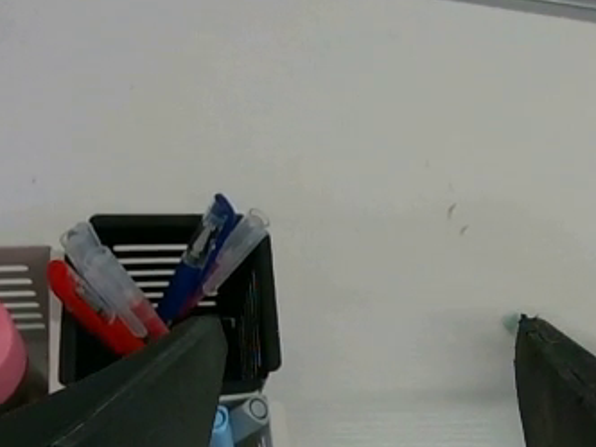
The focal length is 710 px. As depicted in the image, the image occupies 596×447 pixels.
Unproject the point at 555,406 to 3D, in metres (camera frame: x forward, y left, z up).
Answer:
(0.109, -0.042, -0.030)

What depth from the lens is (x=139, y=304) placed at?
305 mm

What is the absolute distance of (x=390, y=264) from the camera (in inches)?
17.92

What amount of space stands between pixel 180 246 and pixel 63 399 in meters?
0.23

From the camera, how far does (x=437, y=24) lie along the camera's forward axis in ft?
1.92

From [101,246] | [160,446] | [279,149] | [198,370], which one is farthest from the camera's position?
[279,149]

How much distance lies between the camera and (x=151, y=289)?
1.151 feet

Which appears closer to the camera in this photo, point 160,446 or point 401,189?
point 160,446

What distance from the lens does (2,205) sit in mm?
431

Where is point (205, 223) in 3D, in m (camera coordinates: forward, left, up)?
(0.317, 0.040, 0.000)

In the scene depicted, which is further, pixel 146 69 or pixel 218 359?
pixel 146 69

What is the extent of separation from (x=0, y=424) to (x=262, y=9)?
19.56 inches

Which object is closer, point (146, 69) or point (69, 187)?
point (69, 187)

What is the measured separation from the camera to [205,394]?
5.60 inches

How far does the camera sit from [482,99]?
0.55 metres

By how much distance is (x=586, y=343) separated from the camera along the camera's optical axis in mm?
448

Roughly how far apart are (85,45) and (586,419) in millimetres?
475

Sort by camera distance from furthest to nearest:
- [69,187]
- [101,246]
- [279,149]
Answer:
[279,149]
[69,187]
[101,246]

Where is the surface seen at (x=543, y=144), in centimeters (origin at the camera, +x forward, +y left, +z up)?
(53.6, -19.3, 6.2)

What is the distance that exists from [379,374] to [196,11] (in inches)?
11.91

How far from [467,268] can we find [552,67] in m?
0.23

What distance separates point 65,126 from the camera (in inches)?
18.38

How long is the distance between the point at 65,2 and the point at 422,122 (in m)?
0.27
